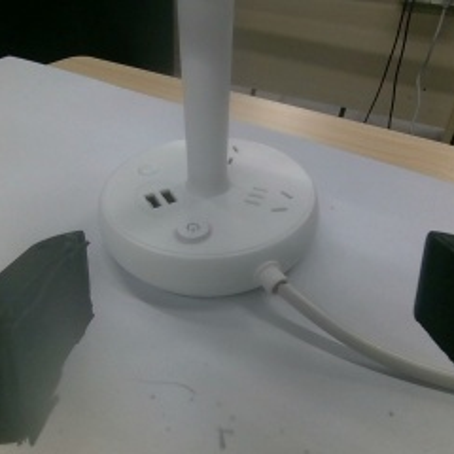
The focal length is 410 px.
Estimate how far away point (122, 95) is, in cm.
39.8
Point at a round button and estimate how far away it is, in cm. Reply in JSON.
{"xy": [193, 229], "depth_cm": 18.9}
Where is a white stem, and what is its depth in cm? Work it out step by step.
Location: (205, 127)
Endpoints: (184, 98), (227, 98)
Apparent size = 227 - 184 = 43 px
Real size ~ 1.9 cm
Depth = focal length * real size / apparent size = 410 * 1.9 / 43 = 18.1 cm
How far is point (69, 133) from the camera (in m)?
0.336
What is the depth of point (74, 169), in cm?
29.2
